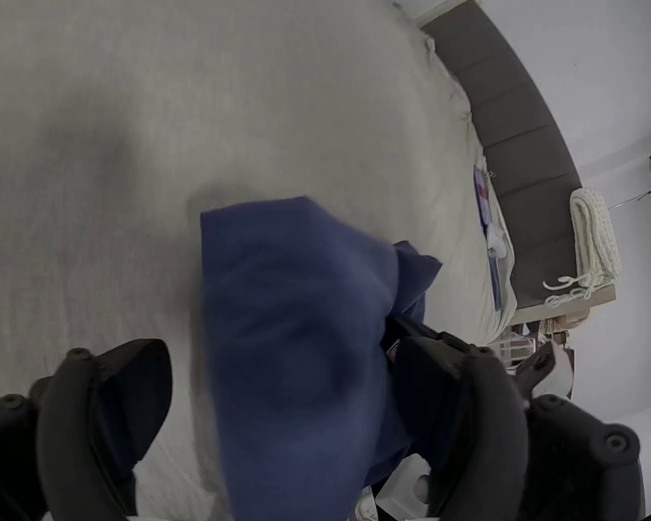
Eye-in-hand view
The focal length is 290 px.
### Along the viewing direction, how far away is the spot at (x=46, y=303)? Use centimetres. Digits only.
7.4

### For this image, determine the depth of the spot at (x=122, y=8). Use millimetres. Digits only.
94

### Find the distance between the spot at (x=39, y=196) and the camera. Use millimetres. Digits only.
73

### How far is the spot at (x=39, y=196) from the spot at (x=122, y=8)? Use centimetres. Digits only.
13.1

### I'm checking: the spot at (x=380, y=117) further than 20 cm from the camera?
Yes

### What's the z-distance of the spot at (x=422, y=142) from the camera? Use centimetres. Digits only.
41.8

